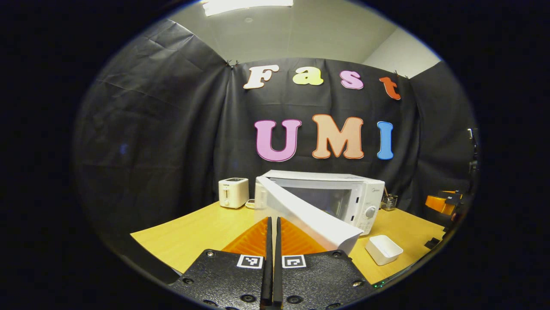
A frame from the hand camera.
From this vantage point, how far off is the white toaster at (233, 192)?
Answer: 25.8 in.
Length of the straight line joining the white toaster at (233, 192) and the spot at (250, 60)?
Answer: 54.6 in.
Depth to the spot at (241, 169), please.
Answer: 35.6 in.
Am I right that the spot at (195, 74) is closer to the camera than the spot at (250, 60), or not? True or false?
Answer: True.
Which one is closer up, the spot at (230, 65) or the spot at (281, 156)?
Answer: The spot at (281, 156).
How far away from the viewer does the spot at (194, 200) sit?
Answer: 28.2 in.
Could you tell me how far apart the spot at (241, 169) and the spot at (281, 156) really are?
Answer: 11.4 in.
